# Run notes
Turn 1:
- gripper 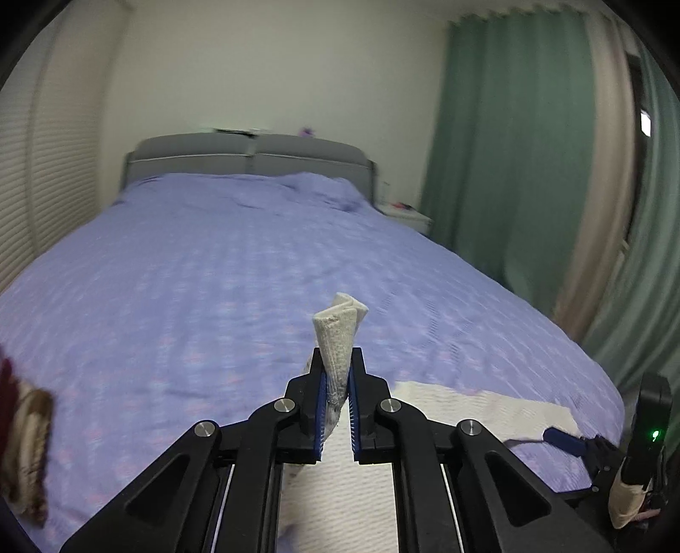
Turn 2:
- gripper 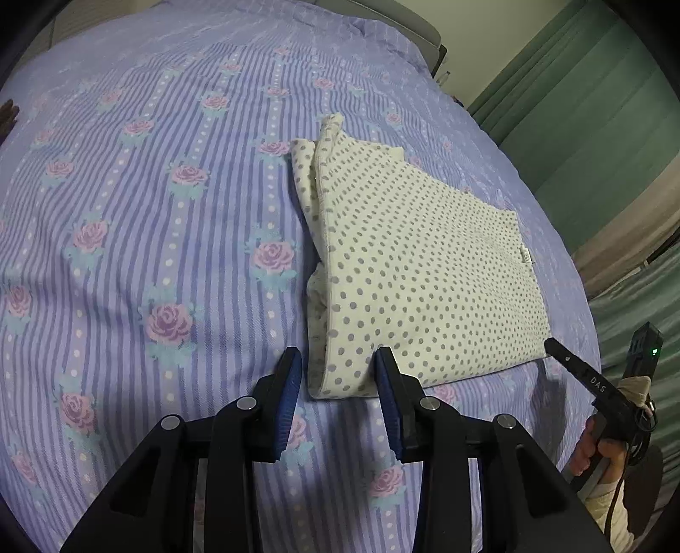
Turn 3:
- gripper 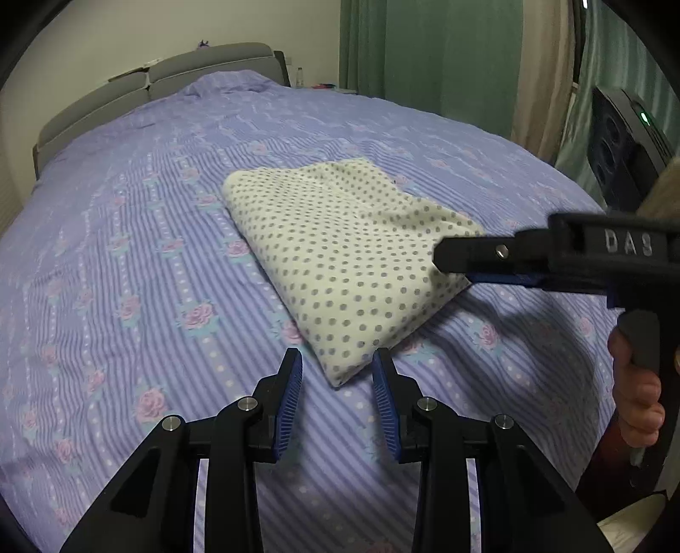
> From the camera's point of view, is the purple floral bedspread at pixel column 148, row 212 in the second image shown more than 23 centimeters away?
no
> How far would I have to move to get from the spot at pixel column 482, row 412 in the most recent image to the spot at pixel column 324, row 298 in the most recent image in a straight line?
11.8 centimeters
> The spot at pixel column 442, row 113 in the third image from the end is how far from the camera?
177.9 centimeters
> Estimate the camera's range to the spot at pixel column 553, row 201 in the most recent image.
32.7 centimeters
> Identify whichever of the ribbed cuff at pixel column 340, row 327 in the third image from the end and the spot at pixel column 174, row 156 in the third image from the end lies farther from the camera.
the spot at pixel column 174, row 156 in the third image from the end
